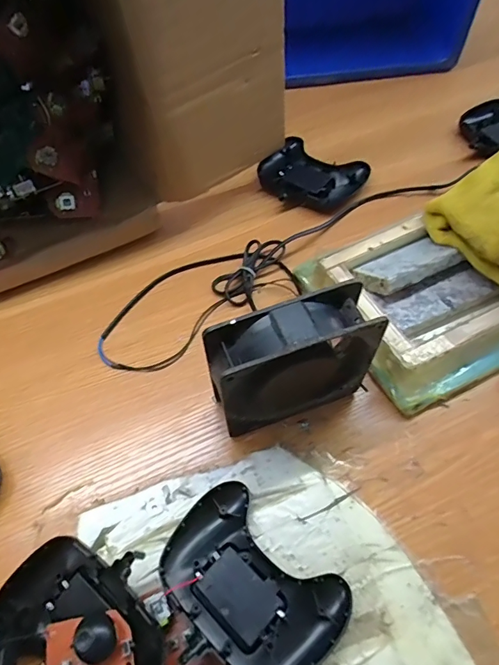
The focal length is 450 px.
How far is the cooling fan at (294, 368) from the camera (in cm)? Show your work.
Endpoints: (211, 383), (387, 321)
True size ~ 14.4 cm
Size in pixels = sqrt((387 - 211)**2 + (383 - 321)**2) = 187 px
Depth = focal length * true size / size in pixels = 450 * 14.4 / 187 = 34.7 cm
